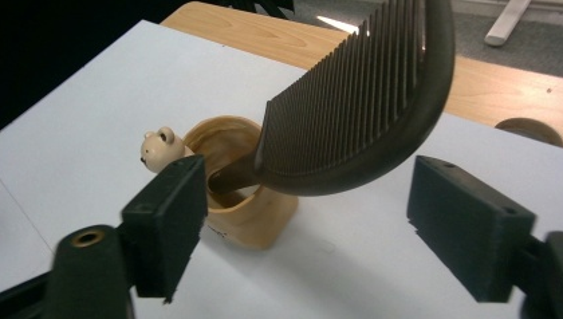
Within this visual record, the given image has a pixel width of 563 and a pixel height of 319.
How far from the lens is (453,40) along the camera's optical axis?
6.1 cm

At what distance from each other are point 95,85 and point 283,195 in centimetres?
36.7

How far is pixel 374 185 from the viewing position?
0.765 feet

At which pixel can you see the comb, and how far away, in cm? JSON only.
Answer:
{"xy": [359, 105], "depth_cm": 8.2}

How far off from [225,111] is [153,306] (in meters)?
0.198

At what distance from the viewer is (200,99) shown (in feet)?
1.127

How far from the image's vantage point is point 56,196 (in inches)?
12.20

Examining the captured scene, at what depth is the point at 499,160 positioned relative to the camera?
221mm

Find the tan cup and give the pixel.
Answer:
(245, 193)

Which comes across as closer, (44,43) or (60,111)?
(60,111)

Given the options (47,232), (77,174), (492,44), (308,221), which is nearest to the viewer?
(308,221)

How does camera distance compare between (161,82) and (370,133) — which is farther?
(161,82)

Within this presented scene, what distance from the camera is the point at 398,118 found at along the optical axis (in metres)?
0.067

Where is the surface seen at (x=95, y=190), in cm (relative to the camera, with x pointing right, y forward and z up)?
(-19.4, 30.1, -3.3)

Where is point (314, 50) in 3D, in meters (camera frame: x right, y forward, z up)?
(0.043, 0.378, 0.142)

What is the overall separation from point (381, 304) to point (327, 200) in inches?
3.25

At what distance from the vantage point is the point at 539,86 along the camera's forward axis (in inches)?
10.70

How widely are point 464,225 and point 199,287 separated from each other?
200 mm

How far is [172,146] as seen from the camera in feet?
0.562
